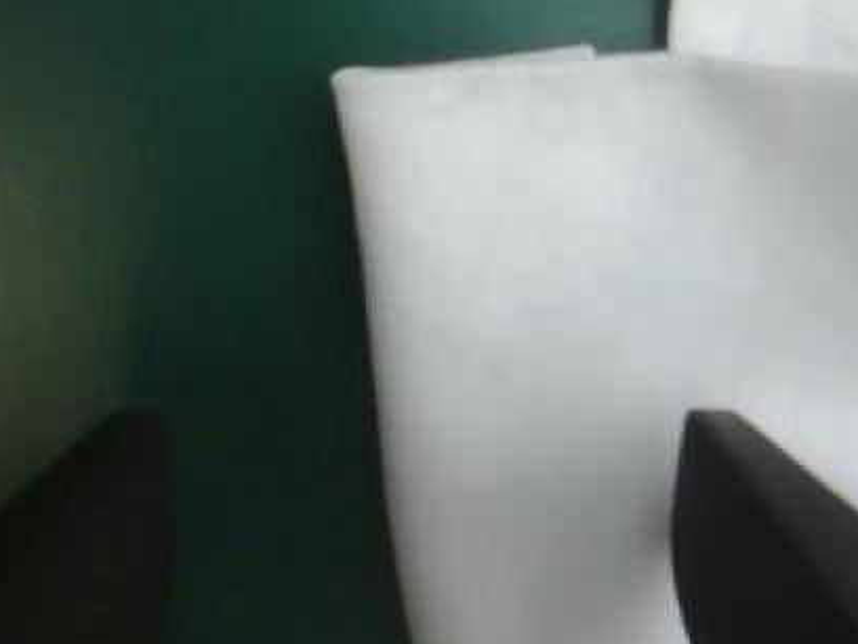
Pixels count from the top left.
If an object sitting exactly at the photo's centre swapped places with the white cloth at pixel (x=613, y=243), which way would the white cloth at pixel (x=613, y=243) move, left or right?
A. left
B. right
-> A
Would the centre of the photo get closer to the white cloth at pixel (x=613, y=243) if the white cloth at pixel (x=613, y=243) were nudged slightly rightward?
A. yes
B. no
-> B
